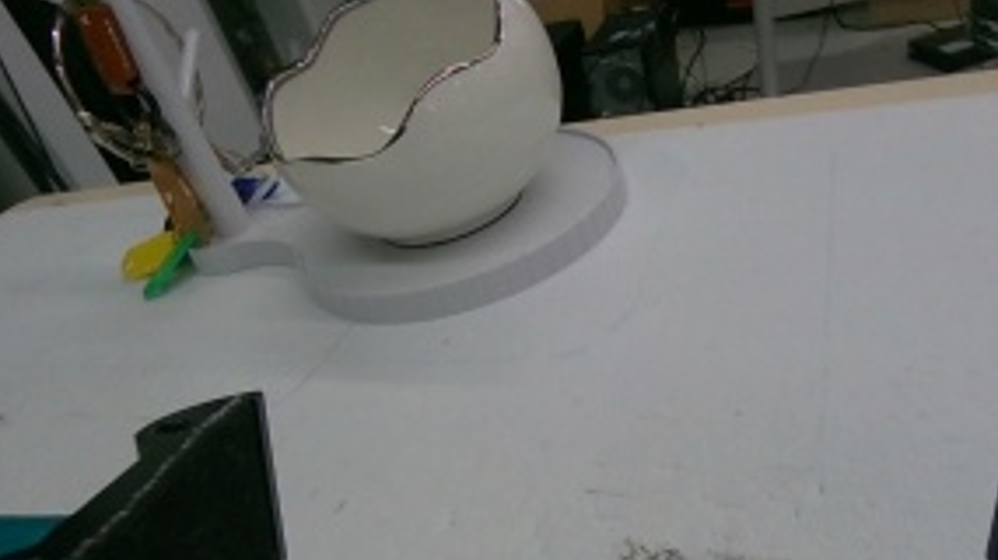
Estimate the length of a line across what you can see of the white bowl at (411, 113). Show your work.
True size ≈ 12.0 cm
Edges: (289, 177), (546, 49)
Size in the image = sqrt((546 - 289)^2 + (177 - 49)^2) = 287 px
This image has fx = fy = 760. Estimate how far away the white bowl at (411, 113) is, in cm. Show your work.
Distance from the camera = focal length * true size / size in the image = 760 * 12.0 / 287 = 31.8 cm
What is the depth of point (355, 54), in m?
0.374
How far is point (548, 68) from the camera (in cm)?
32.5
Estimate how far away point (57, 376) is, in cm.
37.9
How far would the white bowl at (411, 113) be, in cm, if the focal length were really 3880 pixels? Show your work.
Distance from the camera = focal length * true size / size in the image = 3880 * 12.0 / 287 = 162.2 cm
